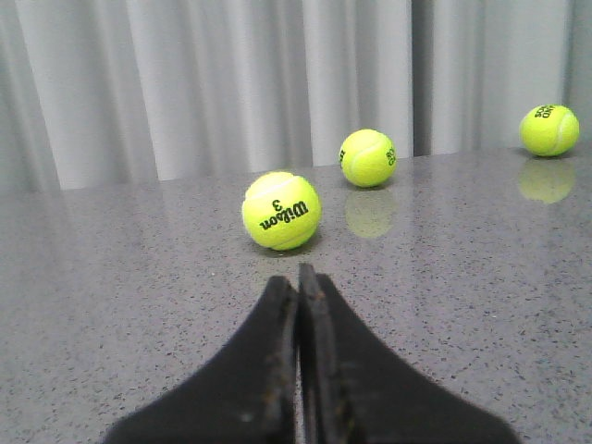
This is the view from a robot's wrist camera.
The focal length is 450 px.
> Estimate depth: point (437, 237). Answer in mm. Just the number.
392
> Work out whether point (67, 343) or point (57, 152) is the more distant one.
point (57, 152)
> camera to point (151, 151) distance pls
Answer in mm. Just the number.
663
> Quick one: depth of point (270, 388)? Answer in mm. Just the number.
67
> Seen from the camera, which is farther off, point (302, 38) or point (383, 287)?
point (302, 38)
